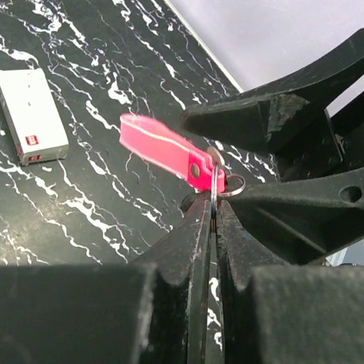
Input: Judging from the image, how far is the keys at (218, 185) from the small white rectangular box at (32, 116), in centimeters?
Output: 33.9 cm
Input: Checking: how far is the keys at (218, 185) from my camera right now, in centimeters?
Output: 16.1 cm
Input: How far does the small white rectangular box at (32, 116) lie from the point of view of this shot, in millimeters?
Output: 407 mm
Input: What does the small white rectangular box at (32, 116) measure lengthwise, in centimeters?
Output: 11.9 cm
